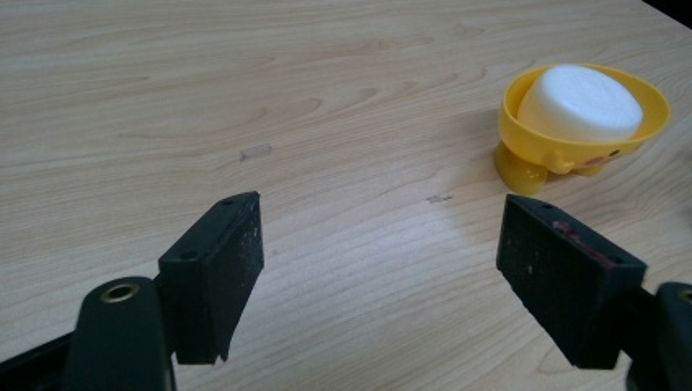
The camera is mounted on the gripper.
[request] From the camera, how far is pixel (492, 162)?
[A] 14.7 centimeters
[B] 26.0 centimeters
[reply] B
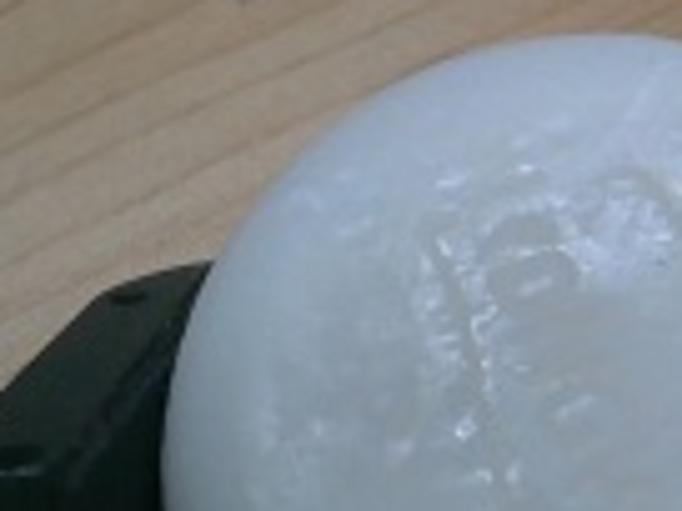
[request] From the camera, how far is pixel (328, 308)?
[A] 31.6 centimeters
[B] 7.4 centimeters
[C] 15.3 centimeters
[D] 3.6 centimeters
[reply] B
